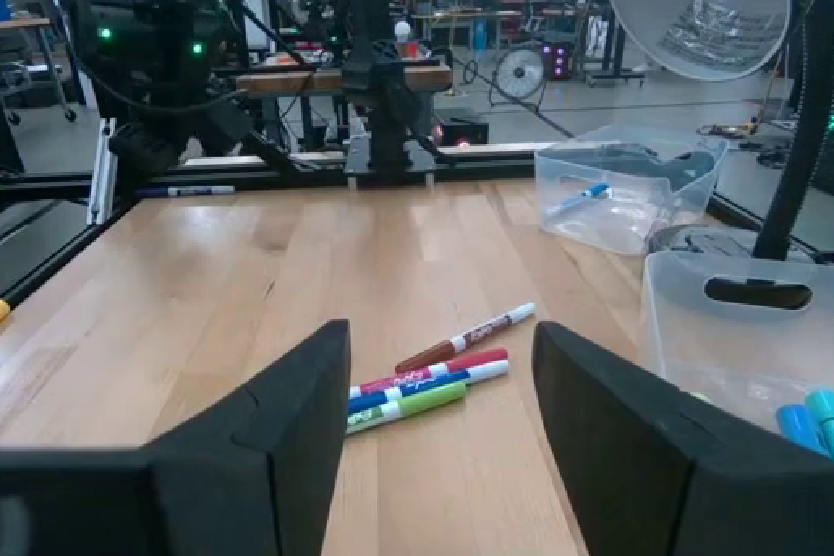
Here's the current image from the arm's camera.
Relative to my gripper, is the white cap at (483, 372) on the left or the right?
right
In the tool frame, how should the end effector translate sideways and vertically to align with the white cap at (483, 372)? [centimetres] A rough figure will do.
5 cm to the right, then 13 cm down
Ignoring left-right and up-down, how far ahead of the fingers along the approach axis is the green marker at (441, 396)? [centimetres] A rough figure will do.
19 cm
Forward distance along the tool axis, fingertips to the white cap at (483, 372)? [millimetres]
212 mm
